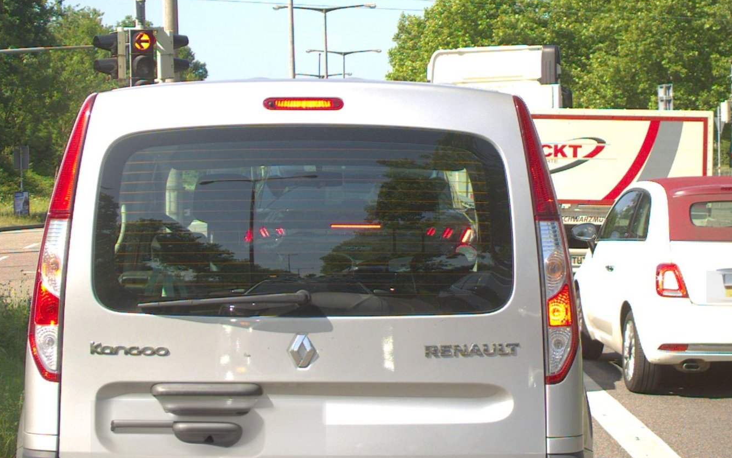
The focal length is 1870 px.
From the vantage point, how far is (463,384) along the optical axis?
535 cm

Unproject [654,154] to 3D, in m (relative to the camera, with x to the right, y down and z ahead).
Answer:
(3.08, -0.79, 20.06)

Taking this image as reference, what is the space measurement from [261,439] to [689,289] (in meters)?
7.47

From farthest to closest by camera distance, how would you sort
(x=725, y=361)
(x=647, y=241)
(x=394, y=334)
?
(x=647, y=241) → (x=725, y=361) → (x=394, y=334)

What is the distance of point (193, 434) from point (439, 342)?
0.79 meters

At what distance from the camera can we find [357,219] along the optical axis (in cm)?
536

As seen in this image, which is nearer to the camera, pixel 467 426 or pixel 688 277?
pixel 467 426

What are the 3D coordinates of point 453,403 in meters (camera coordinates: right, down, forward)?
(0.25, 0.50, 5.39)

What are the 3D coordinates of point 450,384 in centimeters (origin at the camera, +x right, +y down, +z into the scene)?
(24, 44, 538)

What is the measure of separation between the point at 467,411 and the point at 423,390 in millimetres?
153

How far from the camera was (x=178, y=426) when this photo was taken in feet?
17.8

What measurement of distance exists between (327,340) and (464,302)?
0.41m

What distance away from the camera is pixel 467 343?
537 cm

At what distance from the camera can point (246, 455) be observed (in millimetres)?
5509

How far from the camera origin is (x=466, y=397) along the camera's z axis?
5.37 m

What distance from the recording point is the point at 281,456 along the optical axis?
5.32m

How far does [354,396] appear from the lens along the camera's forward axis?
5.33 meters

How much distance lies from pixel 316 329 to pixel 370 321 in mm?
160

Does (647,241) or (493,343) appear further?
(647,241)

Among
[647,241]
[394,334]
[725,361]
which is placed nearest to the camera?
[394,334]

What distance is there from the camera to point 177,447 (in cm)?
545

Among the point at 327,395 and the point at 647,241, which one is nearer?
the point at 327,395

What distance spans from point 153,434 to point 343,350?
2.17 ft
